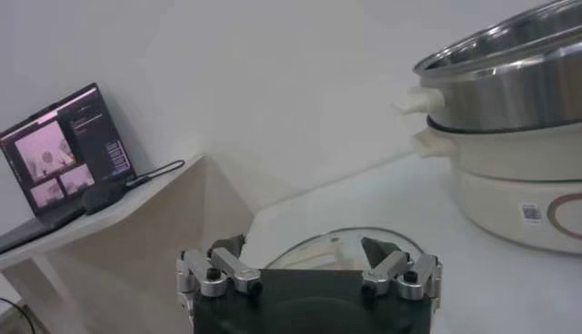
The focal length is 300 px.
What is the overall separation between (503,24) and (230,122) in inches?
21.72

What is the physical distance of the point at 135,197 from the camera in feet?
1.72

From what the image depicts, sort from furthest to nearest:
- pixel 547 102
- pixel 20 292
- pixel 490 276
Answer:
pixel 20 292, pixel 490 276, pixel 547 102

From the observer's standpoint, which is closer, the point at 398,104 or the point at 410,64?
the point at 398,104

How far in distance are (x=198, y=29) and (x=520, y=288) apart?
72.0cm

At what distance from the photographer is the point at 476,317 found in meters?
0.29

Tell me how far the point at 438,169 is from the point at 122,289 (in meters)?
0.96

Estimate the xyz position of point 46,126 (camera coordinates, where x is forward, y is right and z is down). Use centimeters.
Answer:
(75.6, -62.8, -10.7)

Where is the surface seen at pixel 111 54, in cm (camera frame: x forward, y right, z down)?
(70.9, -43.3, -27.2)

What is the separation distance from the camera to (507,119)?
27.4cm

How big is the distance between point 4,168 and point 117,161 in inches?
14.90

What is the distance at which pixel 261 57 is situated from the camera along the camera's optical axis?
670 millimetres

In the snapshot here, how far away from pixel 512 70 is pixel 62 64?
910mm

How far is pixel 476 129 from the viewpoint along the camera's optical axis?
1.001 ft

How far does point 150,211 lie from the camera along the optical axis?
2.705 feet

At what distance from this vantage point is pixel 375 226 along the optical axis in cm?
50.2

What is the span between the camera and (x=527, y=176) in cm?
28.9

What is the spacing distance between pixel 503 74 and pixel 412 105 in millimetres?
95

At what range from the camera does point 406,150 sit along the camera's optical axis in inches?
27.54

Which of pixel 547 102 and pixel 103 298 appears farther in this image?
pixel 103 298

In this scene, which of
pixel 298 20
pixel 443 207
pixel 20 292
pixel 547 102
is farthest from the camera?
pixel 20 292

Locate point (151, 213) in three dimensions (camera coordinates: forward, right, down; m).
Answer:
(0.828, -0.392, 0.126)
